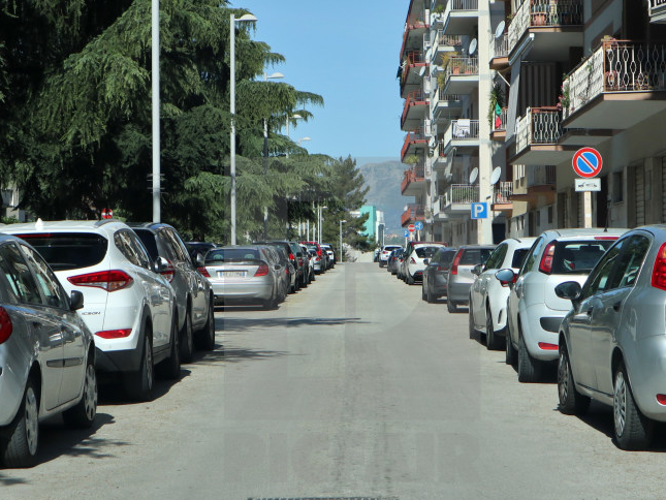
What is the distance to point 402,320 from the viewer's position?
26322 millimetres

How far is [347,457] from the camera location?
8917mm

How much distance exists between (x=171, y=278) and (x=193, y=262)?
263 cm

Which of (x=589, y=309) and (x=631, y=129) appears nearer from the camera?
(x=589, y=309)

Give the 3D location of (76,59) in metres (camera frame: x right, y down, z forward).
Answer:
(-4.50, -3.35, 22.81)

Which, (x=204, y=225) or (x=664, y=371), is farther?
(x=204, y=225)

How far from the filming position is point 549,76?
42.8 meters

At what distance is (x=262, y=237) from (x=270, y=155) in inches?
735

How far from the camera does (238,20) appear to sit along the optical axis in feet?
142

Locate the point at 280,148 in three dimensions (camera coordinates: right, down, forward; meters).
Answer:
(-2.38, -4.60, 58.43)

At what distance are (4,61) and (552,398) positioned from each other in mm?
13652

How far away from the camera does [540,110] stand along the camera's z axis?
3691 centimetres

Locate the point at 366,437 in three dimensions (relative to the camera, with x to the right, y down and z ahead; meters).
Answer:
(0.25, 1.43, 9.83)

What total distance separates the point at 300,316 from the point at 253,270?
3103mm

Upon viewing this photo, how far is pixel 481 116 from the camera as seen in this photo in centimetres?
7256

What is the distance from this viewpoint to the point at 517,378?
14.5m

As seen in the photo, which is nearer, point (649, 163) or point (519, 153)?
point (649, 163)

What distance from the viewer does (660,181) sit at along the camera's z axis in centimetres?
2930

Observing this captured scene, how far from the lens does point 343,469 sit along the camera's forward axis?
27.6ft

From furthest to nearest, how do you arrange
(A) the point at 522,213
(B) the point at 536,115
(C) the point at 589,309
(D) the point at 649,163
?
(A) the point at 522,213 → (B) the point at 536,115 → (D) the point at 649,163 → (C) the point at 589,309

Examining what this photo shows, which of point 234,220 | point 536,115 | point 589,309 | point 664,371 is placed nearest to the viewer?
point 664,371

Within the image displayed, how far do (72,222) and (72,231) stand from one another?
1.02ft

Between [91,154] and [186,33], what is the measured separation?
341 centimetres
